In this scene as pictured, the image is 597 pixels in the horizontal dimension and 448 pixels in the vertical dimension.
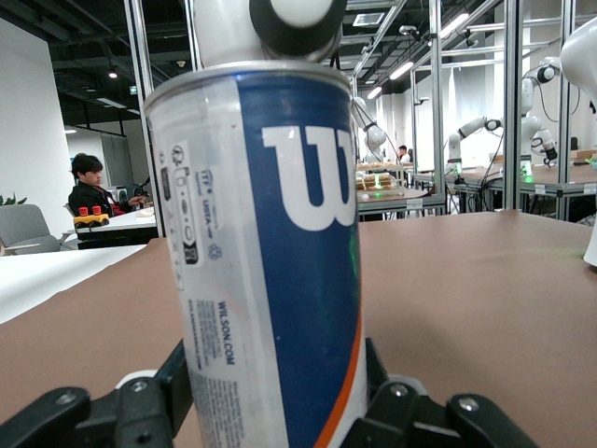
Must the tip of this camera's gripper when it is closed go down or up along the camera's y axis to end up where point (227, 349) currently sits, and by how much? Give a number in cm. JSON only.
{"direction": "up", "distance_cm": 2.7}

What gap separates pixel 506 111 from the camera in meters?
1.176

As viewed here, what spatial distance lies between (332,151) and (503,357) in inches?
13.92

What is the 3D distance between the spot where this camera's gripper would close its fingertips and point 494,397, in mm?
237

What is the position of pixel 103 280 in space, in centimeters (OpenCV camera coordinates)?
(-43.4, 11.5, 78.5)

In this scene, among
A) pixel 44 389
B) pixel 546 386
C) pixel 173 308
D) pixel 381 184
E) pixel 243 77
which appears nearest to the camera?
pixel 243 77

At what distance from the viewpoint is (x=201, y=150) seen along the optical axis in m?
0.099

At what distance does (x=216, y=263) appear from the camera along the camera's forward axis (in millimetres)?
102

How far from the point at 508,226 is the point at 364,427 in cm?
101.1

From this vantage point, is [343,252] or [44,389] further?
[44,389]

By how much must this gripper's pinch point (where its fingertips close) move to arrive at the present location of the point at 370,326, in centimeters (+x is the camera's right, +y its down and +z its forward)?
(9.8, 6.2, 29.3)

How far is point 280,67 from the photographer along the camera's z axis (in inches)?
3.79

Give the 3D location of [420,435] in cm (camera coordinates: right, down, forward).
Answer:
(3.4, 5.9, 10.2)

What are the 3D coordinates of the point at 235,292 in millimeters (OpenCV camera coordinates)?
(-19, 18, 102)

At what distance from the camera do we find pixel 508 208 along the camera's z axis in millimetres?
1202

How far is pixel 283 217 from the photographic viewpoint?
0.329 feet

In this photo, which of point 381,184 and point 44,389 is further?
point 381,184

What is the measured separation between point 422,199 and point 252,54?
1.819 meters

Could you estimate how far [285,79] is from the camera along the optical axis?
0.320 feet

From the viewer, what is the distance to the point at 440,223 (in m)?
1.078

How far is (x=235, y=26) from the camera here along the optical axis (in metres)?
0.127

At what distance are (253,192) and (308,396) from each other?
61 millimetres

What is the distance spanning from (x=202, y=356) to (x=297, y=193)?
5.6cm

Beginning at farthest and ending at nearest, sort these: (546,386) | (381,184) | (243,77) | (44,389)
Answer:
1. (381,184)
2. (44,389)
3. (546,386)
4. (243,77)

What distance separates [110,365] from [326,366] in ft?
1.317

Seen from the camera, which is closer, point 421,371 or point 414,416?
point 414,416

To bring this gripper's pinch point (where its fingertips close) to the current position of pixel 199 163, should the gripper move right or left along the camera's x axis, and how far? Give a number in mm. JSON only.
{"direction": "left", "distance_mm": 18}
